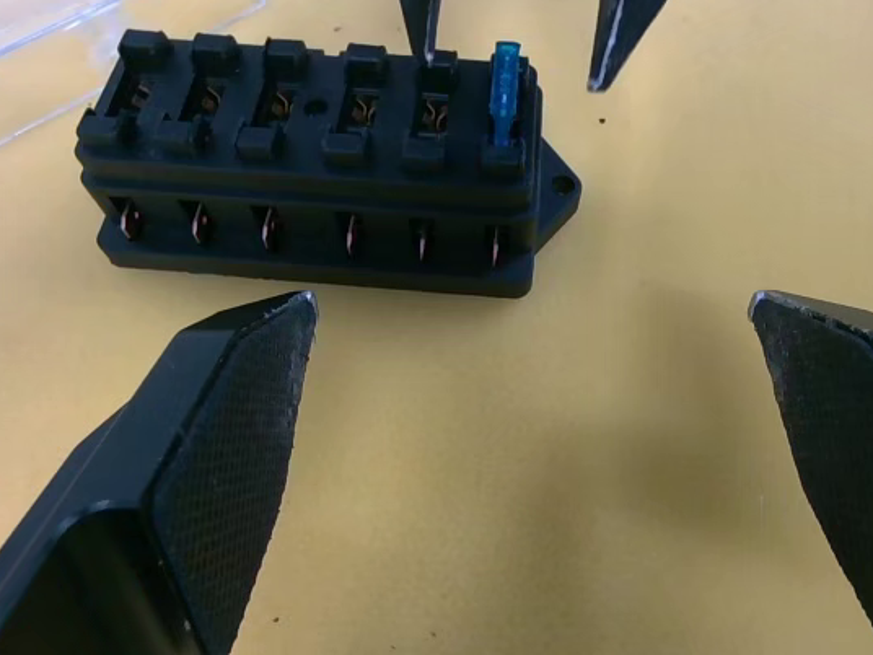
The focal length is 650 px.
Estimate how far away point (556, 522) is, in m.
0.110
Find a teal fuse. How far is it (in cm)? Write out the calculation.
Location: (508, 51)
Opposite edges: (500, 146), (507, 43)
Apparent span = sqrt((507 - 500)^2 + (146 - 43)^2) = 103 px
Actual span ≈ 1.9 cm
Depth = focal length * actual span / apparent span = 650 * 1.9 / 103 = 12.0 cm
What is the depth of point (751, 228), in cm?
14.3
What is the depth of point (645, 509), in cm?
10.9
